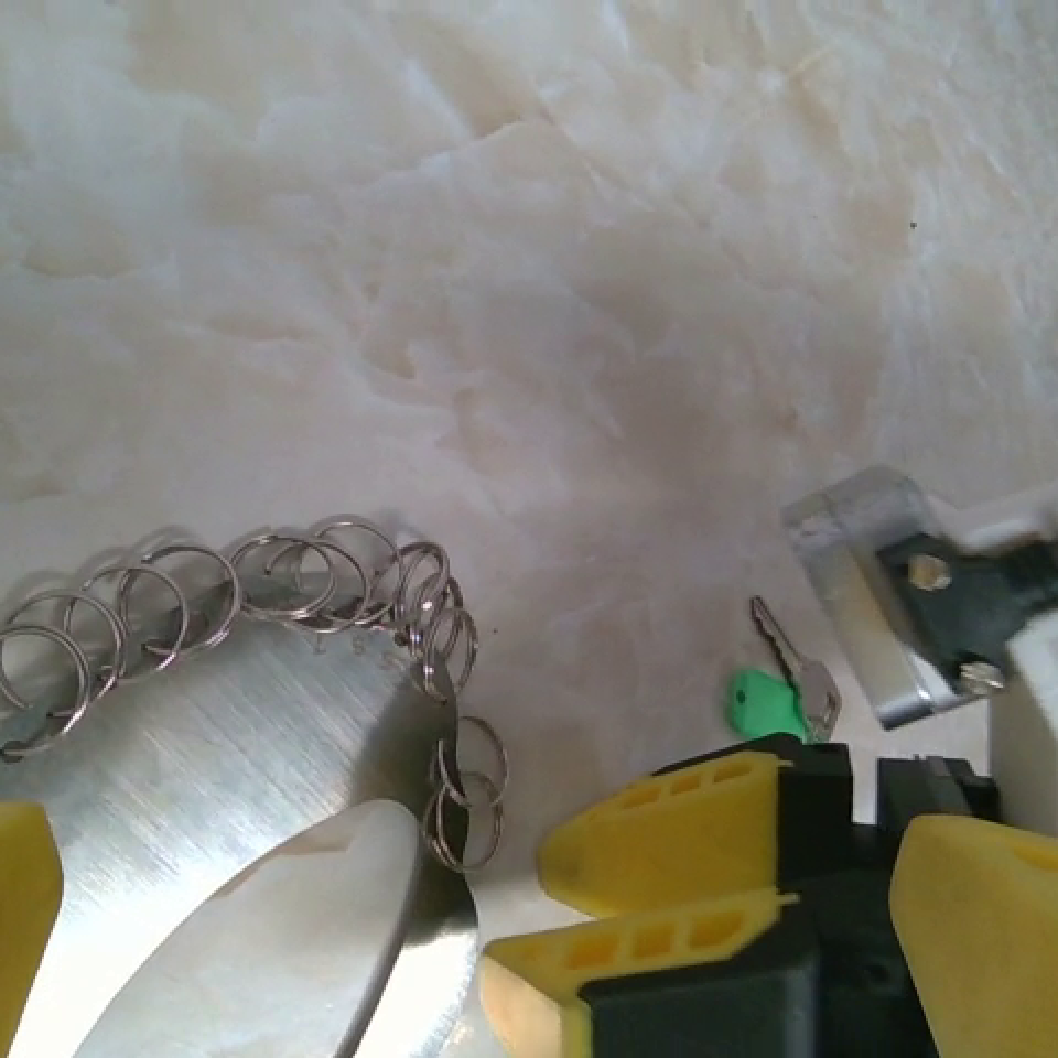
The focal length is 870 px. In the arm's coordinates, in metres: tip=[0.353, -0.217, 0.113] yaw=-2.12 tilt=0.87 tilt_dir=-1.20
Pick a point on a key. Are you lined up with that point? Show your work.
Key: at (810, 677)
Going straight down, the gripper lands at: (187, 785)
Offset right in the picture ~ 0.199 m
Offset up in the picture ~ 0.027 m
Picture right, in the arm's axes = (cos(yaw), sin(yaw)) = (cos(-2.12), sin(-2.12)) = (-0.522, -0.853)
Picture up, in the arm's axes = (-sin(yaw), cos(yaw)) = (0.853, -0.522)
Move = offset right * picture right + offset up * picture up = 0.199 * (-0.522, -0.853) + 0.027 * (0.853, -0.522) = (-0.081, -0.184) m
New position = tip + move = (0.353, -0.217) + (-0.081, -0.184) = (0.272, -0.401) m
Distance to move = sqrt((-0.081)**2 + (-0.184)**2) = 0.201 m
Lined up (within 0.02 m)? 0.201 >= 0.02, so no
